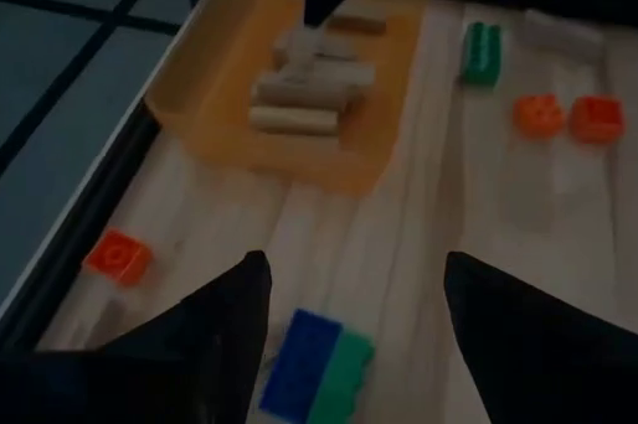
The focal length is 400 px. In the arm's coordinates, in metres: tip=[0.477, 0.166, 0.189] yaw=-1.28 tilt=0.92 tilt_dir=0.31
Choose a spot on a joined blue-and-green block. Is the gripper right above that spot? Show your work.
Joined blue-and-green block: at (318, 365)
Going straight down, the gripper lands at: (350, 373)
Offset right in the picture: about -0.019 m
Offset up in the picture: about 0.006 m
Picture right, in the arm's axes = (cos(yaw), sin(yaw)) = (cos(-1.28), sin(-1.28)) = (0.287, -0.958)
Picture up, in the arm's axes = (-sin(yaw), cos(yaw)) = (0.958, 0.287)
Move = offset right * picture right + offset up * picture up = -0.019 * (0.287, -0.958) + 0.006 * (0.958, 0.287) = (0.000, 0.020) m
Goal = tip + move = (0.477, 0.166) + (0.000, 0.020) = (0.477, 0.186) m
Distance to move = sqrt(0.000^2 + 0.020^2) = 0.02000 m
Lined up (within 0.02 m)? 0.02000 >= 0.02, so no
